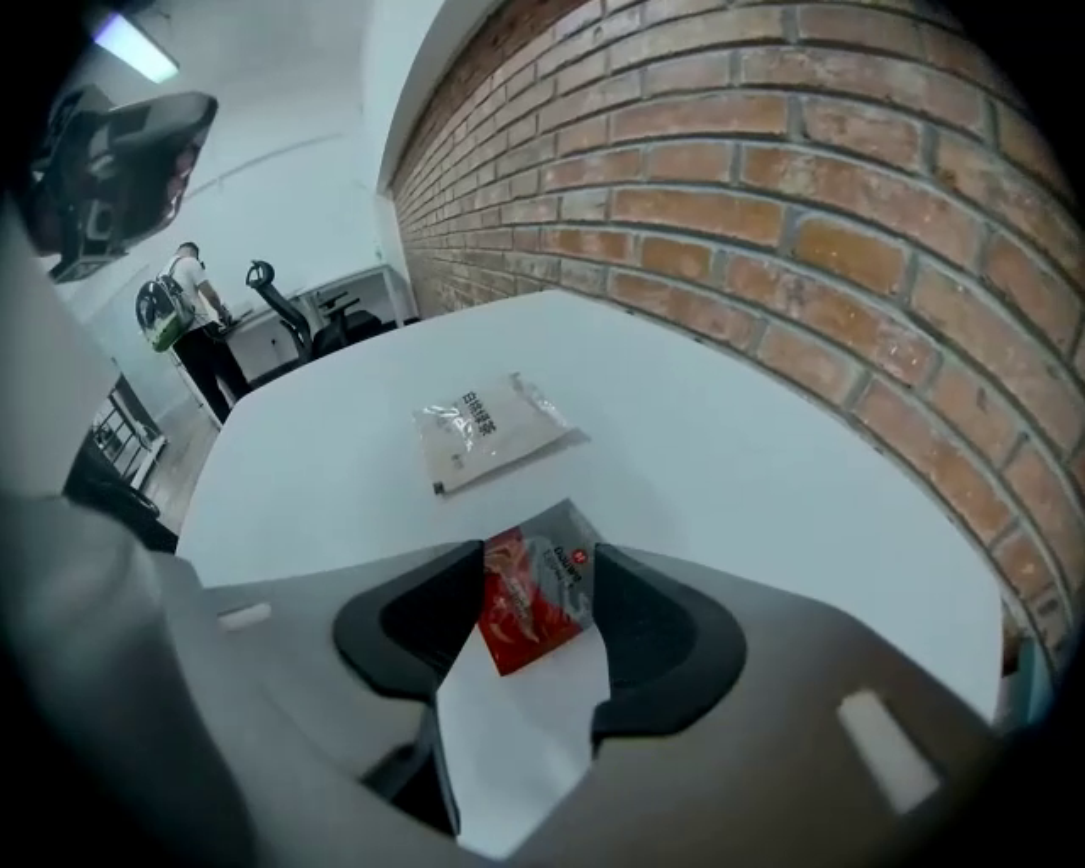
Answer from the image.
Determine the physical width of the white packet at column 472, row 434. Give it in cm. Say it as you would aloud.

Nine centimetres

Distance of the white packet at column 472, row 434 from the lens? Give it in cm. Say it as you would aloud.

Seventeen centimetres

